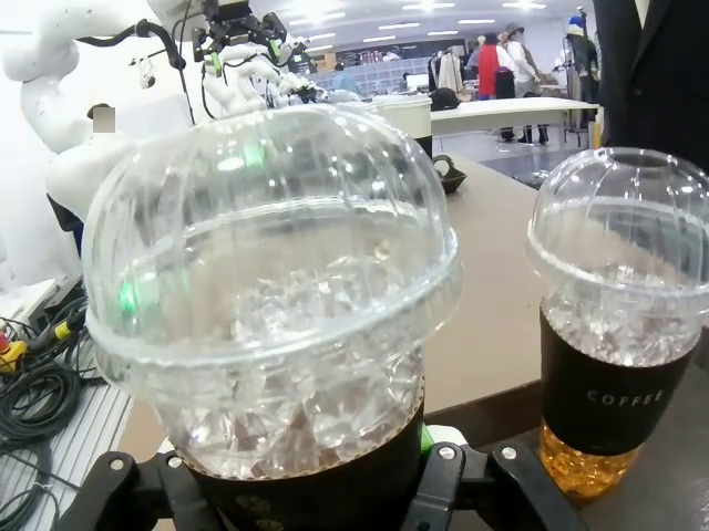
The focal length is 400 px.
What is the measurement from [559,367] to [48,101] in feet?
3.375

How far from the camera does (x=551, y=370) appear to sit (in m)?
0.147

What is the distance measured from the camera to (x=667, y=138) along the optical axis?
0.371 m

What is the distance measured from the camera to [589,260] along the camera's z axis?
113 mm

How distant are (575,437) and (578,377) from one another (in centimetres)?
3.7

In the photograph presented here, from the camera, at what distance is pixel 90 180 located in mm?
731

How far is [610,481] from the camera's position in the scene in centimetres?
15.3

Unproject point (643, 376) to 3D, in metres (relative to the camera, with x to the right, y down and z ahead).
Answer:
(0.102, 0.034, 0.110)

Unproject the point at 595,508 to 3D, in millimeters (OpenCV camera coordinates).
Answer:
(133, 123, 161)

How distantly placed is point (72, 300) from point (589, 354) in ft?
3.448

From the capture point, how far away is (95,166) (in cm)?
73.2

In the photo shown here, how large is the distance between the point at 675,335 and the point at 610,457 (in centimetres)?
7.3

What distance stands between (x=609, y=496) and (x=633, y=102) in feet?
1.629

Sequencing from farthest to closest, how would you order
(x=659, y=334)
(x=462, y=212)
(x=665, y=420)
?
1. (x=462, y=212)
2. (x=665, y=420)
3. (x=659, y=334)

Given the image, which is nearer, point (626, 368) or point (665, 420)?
point (626, 368)

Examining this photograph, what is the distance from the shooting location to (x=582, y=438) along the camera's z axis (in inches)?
5.58

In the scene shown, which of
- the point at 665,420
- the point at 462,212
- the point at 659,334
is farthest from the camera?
the point at 462,212

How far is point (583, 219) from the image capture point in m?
0.115

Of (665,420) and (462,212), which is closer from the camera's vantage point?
(665,420)

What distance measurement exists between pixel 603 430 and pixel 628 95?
501 mm

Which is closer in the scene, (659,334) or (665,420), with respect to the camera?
(659,334)

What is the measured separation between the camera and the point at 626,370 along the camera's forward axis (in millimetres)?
112

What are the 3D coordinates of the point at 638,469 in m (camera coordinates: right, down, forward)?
(0.166, 0.109, 0.167)
